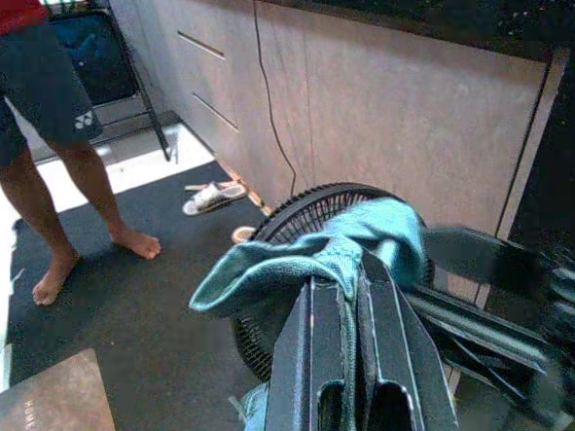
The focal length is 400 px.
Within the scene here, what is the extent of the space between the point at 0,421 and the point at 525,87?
1209 mm

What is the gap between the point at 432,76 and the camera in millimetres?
560

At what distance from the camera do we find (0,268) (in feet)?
4.183

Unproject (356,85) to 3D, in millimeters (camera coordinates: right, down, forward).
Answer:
(125, -237, 713)

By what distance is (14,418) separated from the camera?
918 mm

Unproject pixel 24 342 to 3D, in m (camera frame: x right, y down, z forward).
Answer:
(-0.699, 0.339, 1.060)

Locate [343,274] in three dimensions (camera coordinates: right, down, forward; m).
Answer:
(0.013, 0.014, 0.091)

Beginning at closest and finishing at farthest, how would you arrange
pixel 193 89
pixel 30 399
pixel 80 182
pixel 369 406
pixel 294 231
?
pixel 369 406
pixel 294 231
pixel 30 399
pixel 80 182
pixel 193 89

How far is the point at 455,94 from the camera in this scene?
0.537 m

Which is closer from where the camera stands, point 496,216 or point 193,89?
point 496,216

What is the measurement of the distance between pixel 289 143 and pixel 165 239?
0.571 m

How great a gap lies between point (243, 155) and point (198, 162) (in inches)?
15.50

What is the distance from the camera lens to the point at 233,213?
4.517ft

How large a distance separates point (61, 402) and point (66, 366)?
9.1cm

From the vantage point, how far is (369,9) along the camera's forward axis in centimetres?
59.9

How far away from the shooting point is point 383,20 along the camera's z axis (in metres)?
0.605

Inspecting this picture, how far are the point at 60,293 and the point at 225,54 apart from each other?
859 mm

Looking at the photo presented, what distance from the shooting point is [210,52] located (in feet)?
4.087

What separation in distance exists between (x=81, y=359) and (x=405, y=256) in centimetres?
110.5

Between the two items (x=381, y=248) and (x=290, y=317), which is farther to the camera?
(x=381, y=248)

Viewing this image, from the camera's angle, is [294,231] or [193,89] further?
[193,89]

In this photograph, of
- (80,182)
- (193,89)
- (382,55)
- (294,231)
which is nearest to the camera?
(294,231)

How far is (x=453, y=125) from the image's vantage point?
22.03 inches
